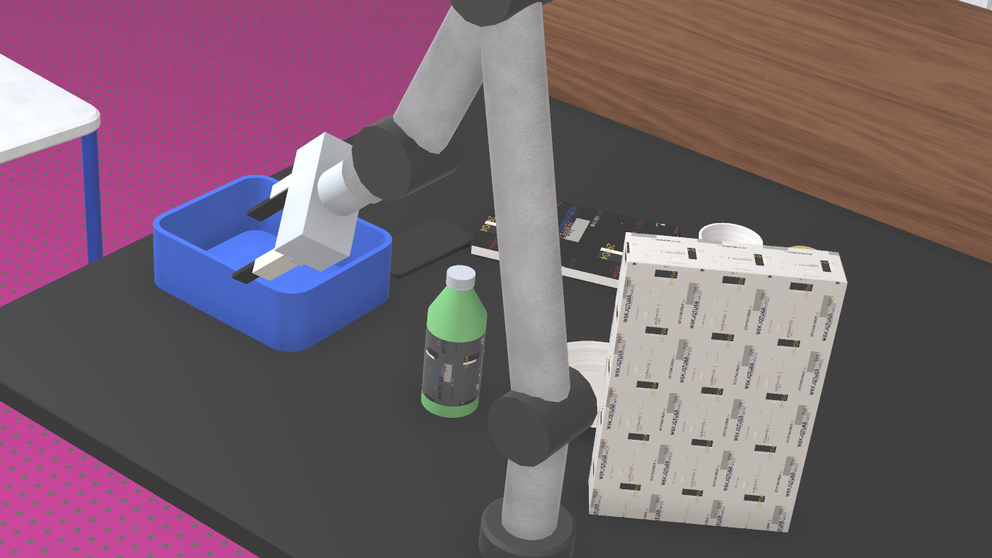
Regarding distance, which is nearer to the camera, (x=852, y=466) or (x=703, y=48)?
(x=852, y=466)

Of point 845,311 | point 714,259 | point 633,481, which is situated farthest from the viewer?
point 845,311

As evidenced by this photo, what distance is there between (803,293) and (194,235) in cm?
80.7

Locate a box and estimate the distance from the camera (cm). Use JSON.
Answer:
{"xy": [713, 380], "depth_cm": 150.3}

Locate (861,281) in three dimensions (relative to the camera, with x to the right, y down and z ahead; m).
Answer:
(0.470, 0.003, 2.040)

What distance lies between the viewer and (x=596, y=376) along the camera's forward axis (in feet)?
5.89

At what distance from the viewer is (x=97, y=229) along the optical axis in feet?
9.11

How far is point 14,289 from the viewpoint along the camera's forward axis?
3.03 m

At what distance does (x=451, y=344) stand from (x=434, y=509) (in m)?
0.18

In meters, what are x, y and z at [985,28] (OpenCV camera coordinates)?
(0.615, -0.314, 1.991)

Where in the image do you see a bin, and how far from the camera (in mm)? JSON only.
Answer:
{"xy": [259, 299], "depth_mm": 1774}

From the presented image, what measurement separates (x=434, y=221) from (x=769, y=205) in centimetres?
48.1

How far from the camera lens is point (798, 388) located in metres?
1.50

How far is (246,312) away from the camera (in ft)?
5.90

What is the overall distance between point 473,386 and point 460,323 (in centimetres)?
8.6

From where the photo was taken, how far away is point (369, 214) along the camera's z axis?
207.6cm

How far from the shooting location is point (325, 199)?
4.875ft

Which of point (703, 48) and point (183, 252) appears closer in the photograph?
point (183, 252)

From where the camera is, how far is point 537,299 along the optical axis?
1380 mm
